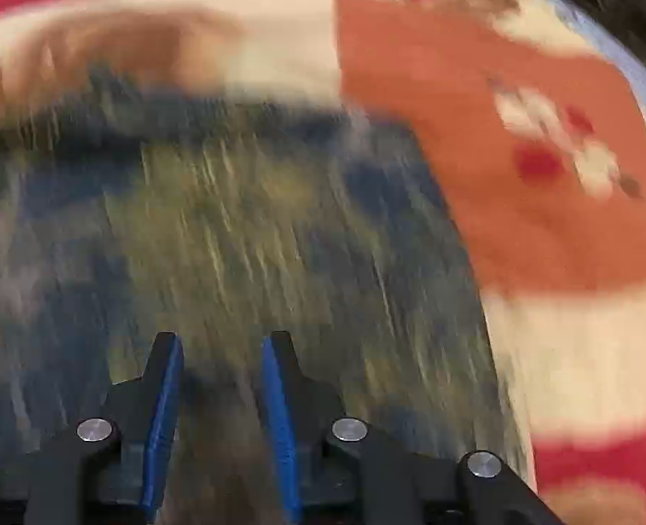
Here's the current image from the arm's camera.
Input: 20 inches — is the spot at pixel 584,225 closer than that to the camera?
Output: Yes.
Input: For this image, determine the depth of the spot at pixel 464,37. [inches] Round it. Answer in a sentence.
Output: The estimated depth of the spot at pixel 464,37 from the camera is 12 inches.
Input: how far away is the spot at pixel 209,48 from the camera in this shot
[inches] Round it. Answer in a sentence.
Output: Relative to the camera, the spot at pixel 209,48 sits at a depth of 8 inches.
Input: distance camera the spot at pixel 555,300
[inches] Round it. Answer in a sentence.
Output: The estimated depth of the spot at pixel 555,300 from the camera is 9 inches.
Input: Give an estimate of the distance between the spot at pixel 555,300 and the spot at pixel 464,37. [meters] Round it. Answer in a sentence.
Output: distance from the spot at pixel 555,300 to the spot at pixel 464,37 is roughly 0.20 meters
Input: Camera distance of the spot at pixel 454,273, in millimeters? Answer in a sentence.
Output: The spot at pixel 454,273 is at a depth of 182 millimeters.
